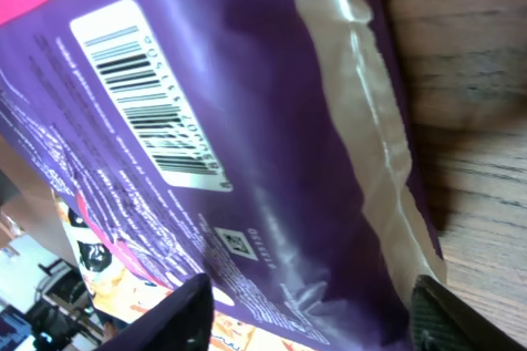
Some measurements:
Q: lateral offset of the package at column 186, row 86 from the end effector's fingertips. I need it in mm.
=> 21 to the left
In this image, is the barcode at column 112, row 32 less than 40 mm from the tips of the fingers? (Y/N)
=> N
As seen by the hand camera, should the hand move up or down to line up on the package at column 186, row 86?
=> up
